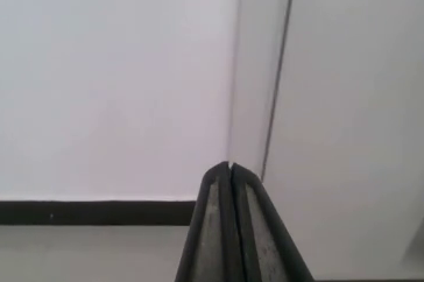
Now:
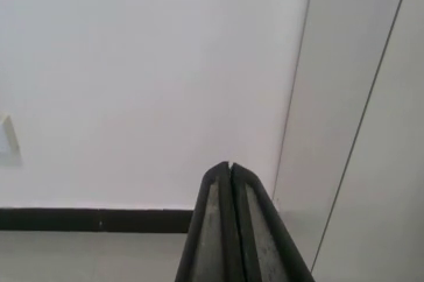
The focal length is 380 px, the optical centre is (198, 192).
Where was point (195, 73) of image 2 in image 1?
[132, 56]
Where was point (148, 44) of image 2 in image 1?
[80, 26]
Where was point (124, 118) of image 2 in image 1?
[62, 104]
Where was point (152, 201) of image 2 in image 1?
[100, 192]
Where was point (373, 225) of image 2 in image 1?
[308, 207]
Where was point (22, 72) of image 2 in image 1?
out of view
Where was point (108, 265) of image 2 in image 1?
[55, 259]
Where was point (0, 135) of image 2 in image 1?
out of view
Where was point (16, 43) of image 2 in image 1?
out of view
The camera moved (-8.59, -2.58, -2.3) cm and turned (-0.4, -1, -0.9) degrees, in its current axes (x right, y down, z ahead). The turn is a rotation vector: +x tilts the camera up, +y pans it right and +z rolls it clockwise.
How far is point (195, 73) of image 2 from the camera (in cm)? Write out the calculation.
In image 1: (132, 56)
Lens distortion: small
Corrected for the turn = (132, 56) rotated by (0.4, 1, 0.9) degrees = (141, 52)
Parallax in x = 141 − 195 = -54 px
Pixels from centre = 141 − 198 = -57 px
Depth = (focal length × move right − pixels from centre × move ahead) ÷ parallax = (380 × (-8.59) − (-57) × (-2.3)) ÷ (-54) = (-3264.2 − 131.1) ÷ (-54) = -3395.3 ÷ (-54) = 62.9 cm
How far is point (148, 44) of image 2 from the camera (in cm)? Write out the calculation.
In image 1: (80, 26)
Lens distortion: small
Corrected for the turn = (80, 26) rotated by (0.4, 1, 0.9) degrees = (90, 22)
Parallax in x = 90 − 148 = -58 px
Pixels from centre = 90 − 198 = -108 px
Depth = (focal length × move right − pixels from centre × move ahead) ÷ parallax = (380 × (-8.59) − (-108) × (-2.3)) ÷ (-58) = (-3264.2 − 248.4) ÷ (-58) = -3512.6 ÷ (-58) = 60.6 cm
